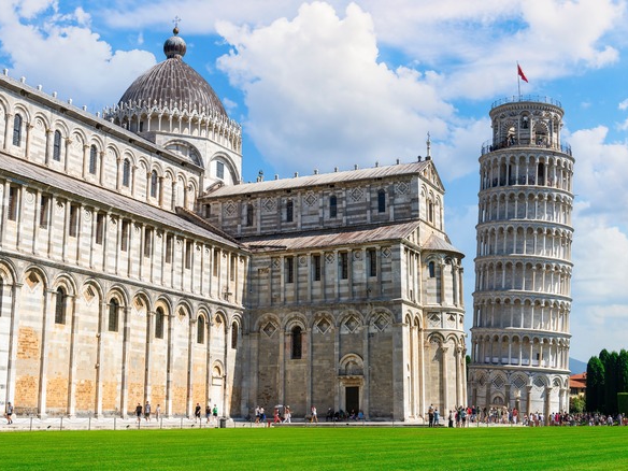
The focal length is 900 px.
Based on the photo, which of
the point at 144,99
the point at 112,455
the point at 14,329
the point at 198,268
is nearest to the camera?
the point at 112,455

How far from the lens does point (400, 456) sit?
742 inches

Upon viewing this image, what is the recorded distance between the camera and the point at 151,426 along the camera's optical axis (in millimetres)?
43628

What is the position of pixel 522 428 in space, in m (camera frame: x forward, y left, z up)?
(47.05, -10.91, -10.12)

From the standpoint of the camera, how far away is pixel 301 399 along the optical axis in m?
56.3

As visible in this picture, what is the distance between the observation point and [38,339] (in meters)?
41.4

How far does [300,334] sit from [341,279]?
4.50m

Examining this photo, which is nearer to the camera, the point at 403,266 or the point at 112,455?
the point at 112,455

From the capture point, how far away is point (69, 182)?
49527mm

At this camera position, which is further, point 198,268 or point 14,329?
point 198,268

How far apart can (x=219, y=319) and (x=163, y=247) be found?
7311 mm

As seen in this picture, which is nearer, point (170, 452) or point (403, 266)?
point (170, 452)

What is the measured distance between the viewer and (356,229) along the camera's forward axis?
5981 centimetres

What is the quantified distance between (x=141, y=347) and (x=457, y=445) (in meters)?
27.8

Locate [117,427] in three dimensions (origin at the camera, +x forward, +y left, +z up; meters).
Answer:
(40.99, 8.90, -8.71)

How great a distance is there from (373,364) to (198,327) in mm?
10783

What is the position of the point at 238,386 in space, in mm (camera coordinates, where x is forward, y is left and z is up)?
(57019, 4790, -9552)

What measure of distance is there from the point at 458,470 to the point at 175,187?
4972 centimetres

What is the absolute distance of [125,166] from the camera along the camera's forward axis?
5829 centimetres

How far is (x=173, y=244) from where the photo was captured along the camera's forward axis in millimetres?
51725

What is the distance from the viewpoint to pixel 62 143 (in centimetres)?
5295

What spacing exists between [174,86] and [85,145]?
14618 mm

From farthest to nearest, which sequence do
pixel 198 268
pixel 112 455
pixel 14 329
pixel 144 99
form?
pixel 144 99 → pixel 198 268 → pixel 14 329 → pixel 112 455
